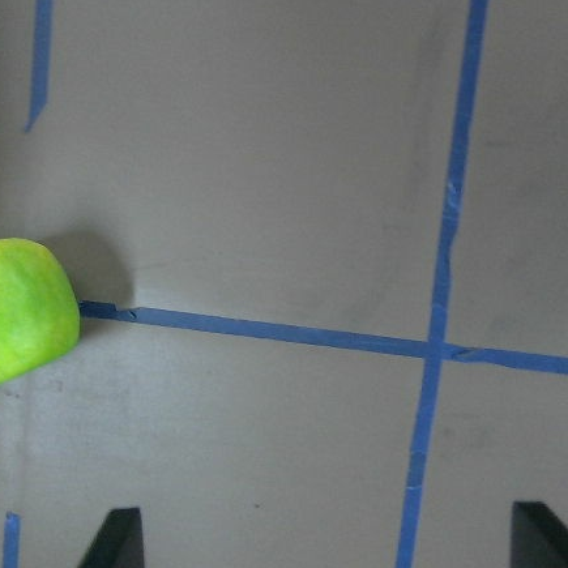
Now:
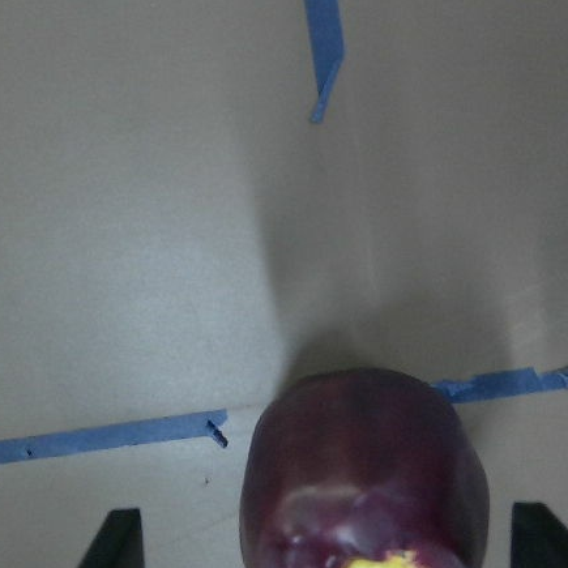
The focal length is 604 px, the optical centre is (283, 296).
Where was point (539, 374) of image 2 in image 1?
[118, 309]
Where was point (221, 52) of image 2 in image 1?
out of view
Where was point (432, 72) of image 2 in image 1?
[89, 126]
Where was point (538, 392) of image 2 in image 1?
[115, 319]
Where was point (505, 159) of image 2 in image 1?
[118, 182]
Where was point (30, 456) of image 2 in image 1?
out of view
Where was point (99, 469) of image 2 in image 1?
out of view
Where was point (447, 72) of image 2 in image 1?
[96, 128]
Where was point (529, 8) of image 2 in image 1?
[141, 109]
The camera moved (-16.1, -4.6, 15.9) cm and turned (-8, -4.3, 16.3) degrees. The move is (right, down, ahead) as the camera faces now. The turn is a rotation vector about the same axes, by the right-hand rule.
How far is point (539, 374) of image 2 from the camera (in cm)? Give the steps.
Match in image 1: (118, 309)
Lens distortion: small
With the camera's turn undone = (118, 309) rotated by (8, 4.3, -16.3) degrees = (163, 265)
Parallax in x = 163 - 539 = -376 px
Pixels from centre = 163 - 283 = -120 px
Depth = (focal length · move right - pixels from centre · move ahead) / parallax = (604 · (-16.1) - (-120) · 15.9) / (-376) = (-9724.4 - (-1908)) / (-376) = -7816.4 / (-376) = 20.8 cm
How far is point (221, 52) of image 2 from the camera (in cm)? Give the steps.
Match in image 1: out of view, so can't triangulate
Depth by eye ≈ 18.6 cm
